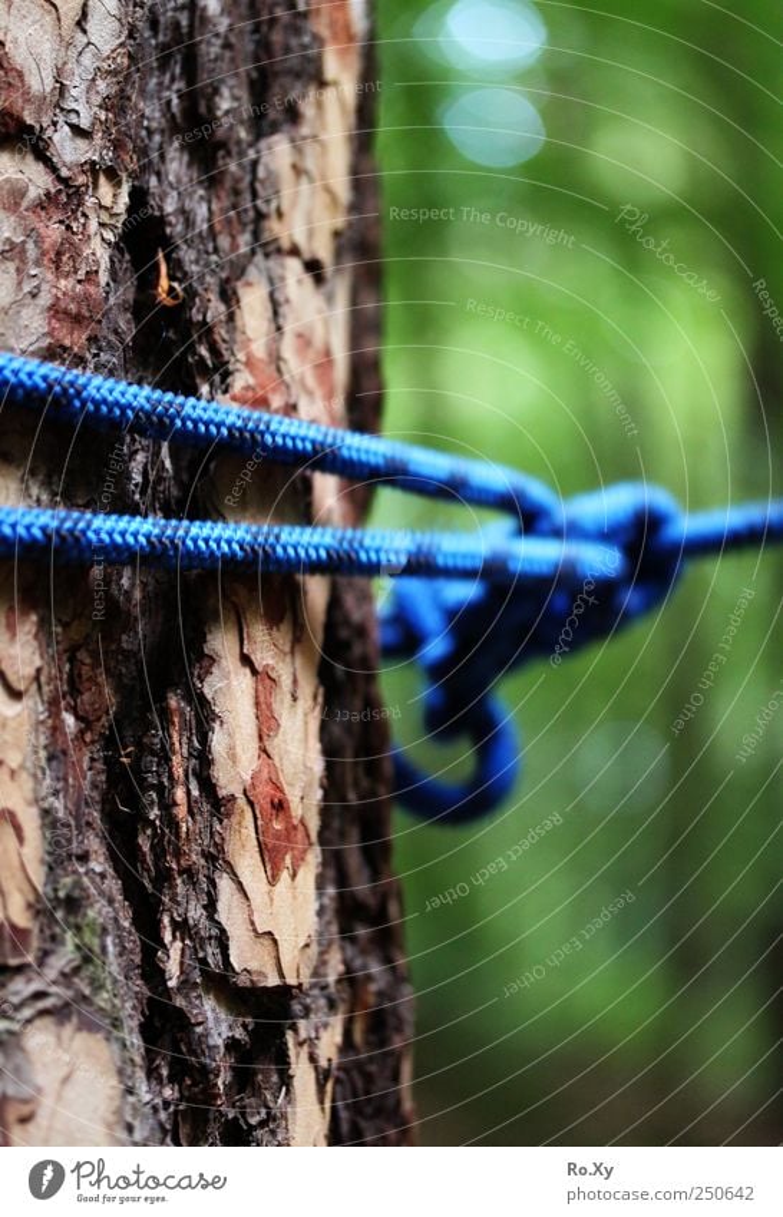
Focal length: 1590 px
(1) Camera-to-rope knot at 522,627 range, in centimeters?
Solution: 37.3
(2) Measure the rope knot at 522,627 for me, longest side. Give it in centimeters.
Solution: 9.0
